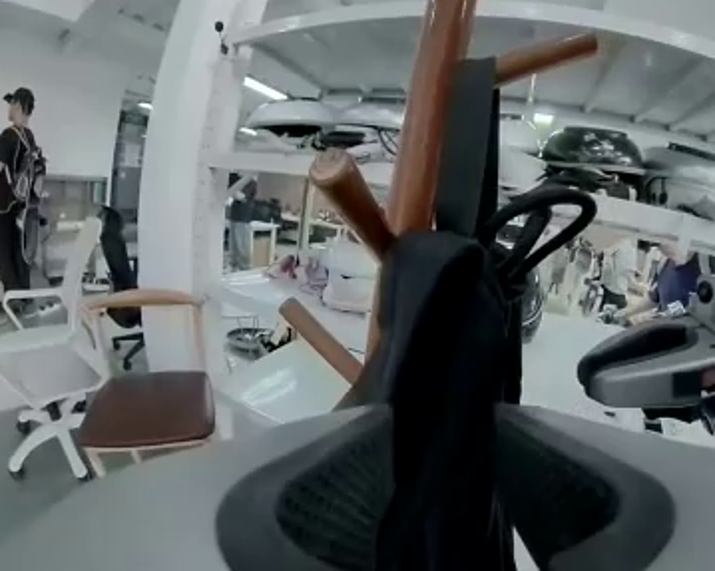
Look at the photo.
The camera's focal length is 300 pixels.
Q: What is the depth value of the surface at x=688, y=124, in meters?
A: 0.603 meters
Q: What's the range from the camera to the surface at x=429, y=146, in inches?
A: 4.9 inches
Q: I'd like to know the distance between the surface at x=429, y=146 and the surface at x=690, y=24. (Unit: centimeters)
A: 256.2 centimeters
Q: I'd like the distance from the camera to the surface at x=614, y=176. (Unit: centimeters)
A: 51.2 centimeters
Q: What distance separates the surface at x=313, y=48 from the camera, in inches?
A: 35.6 inches
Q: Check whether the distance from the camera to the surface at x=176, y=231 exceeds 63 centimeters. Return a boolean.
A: true
